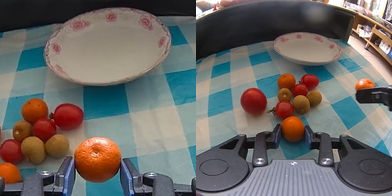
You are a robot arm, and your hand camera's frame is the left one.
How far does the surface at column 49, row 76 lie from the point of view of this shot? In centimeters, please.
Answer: 33.8 centimeters
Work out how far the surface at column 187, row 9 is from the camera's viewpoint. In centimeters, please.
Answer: 36.9 centimeters
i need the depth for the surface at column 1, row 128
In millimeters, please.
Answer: 285 millimeters
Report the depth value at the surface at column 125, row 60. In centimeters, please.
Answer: 32.3 centimeters
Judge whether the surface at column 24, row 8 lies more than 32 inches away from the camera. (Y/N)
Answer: N
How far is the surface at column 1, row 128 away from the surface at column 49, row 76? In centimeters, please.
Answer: 10.6 centimeters
